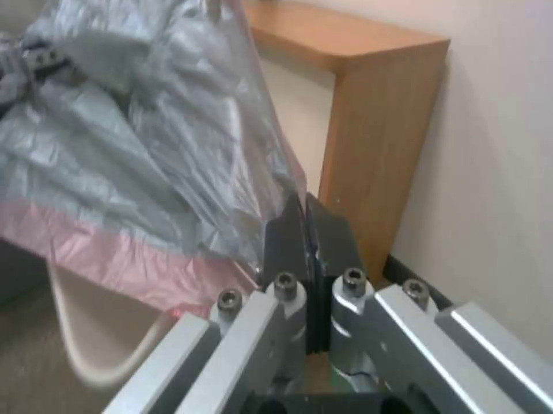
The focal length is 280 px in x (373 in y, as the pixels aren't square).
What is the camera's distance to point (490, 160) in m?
0.500

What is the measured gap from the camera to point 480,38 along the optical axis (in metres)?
0.465

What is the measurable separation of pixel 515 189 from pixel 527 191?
0.053ft

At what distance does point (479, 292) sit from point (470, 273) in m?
0.034

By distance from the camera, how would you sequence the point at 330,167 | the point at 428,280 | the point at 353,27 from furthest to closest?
the point at 428,280
the point at 353,27
the point at 330,167

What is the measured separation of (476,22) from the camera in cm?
46.4

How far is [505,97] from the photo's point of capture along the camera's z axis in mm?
461

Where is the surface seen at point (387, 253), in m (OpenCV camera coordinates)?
(0.271, 0.085, 0.687)

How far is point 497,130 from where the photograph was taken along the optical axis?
1.577 feet

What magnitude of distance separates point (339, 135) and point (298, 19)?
0.222 metres

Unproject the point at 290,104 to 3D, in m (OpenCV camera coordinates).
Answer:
(0.018, -0.109, 0.393)

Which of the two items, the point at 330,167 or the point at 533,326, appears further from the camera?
the point at 533,326

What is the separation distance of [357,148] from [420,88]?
17.2 cm

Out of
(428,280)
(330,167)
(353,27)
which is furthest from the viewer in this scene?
(428,280)

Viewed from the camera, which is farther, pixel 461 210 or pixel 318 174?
pixel 461 210

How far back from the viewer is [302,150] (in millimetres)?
399

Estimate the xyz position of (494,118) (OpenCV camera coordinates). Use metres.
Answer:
(0.376, -0.115, 0.478)

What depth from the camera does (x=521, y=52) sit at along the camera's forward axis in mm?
433

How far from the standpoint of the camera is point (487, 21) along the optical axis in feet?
1.489

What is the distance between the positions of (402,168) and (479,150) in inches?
5.18

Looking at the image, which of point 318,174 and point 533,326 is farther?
point 533,326

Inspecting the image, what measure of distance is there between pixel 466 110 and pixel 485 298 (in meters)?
0.294

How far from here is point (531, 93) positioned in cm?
43.7
